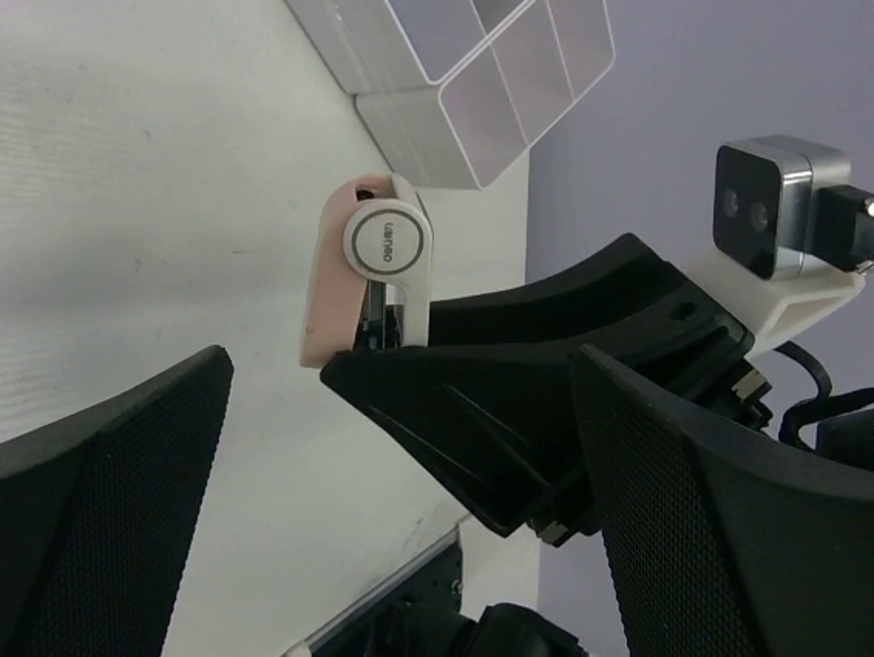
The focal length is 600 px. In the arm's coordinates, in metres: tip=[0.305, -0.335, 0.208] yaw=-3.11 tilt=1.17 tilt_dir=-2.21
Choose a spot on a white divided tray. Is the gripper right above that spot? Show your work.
White divided tray: pixel (467, 47)
Going straight down, the gripper lands at: (23, 334)
Error right in the image ~ 0.226 m
Error up in the image ~ 0.174 m
Image right, in the arm's axes = (cos(yaw), sin(yaw)) = (cos(-3.11), sin(-3.11)) = (-1.000, -0.032)
Image up, in the arm's axes = (-sin(yaw), cos(yaw)) = (0.032, -1.000)
Move = error right * image right + error up * image up = 0.226 * (-1.000, -0.032) + 0.174 * (0.032, -1.000) = (-0.220, -0.181) m
Target = tip + move = (0.305, -0.335) + (-0.220, -0.181) = (0.085, -0.516) m
Length of the move = sqrt((-0.220)**2 + (-0.181)**2) = 0.285 m
Lined up (within 0.02 m)? 0.285 >= 0.02, so no
